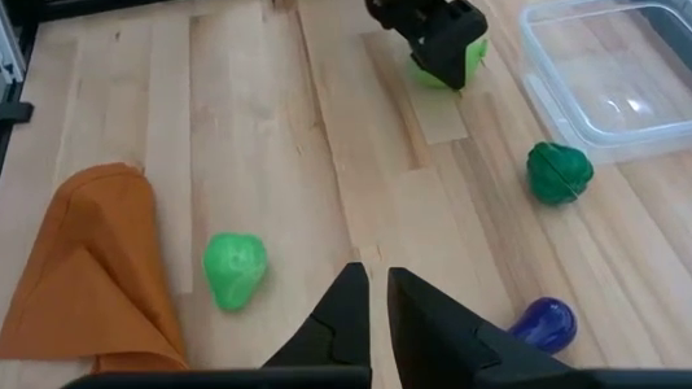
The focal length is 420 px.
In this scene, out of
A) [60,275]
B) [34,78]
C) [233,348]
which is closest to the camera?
[233,348]

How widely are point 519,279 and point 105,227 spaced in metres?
0.341

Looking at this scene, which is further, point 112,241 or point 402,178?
point 402,178

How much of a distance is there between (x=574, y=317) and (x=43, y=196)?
477mm

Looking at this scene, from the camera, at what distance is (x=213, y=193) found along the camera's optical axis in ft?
1.296

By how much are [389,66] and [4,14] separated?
454mm

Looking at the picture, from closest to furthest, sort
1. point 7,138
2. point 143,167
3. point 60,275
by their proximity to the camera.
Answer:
1. point 60,275
2. point 143,167
3. point 7,138

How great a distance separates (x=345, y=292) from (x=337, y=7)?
51.6 cm

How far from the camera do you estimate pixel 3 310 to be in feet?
1.109

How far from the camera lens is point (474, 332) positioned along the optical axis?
7.1cm

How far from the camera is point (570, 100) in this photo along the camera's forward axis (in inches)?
14.06

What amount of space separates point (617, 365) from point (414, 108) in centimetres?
28.4

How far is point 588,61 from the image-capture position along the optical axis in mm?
470

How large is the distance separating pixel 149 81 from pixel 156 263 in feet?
0.801

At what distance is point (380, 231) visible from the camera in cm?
37.0

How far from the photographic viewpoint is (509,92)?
0.451 metres

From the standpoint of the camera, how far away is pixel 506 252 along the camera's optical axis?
35.6 centimetres

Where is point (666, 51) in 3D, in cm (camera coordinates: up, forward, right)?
(15.5, 47.4, 34.9)

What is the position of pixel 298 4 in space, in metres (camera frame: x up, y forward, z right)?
(0.241, 0.542, -0.061)

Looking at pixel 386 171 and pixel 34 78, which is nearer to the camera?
pixel 386 171

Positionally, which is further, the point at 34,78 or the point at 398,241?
the point at 34,78

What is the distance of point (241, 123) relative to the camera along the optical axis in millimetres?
440

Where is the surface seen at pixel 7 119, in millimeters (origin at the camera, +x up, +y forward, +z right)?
(81, 445, -369)
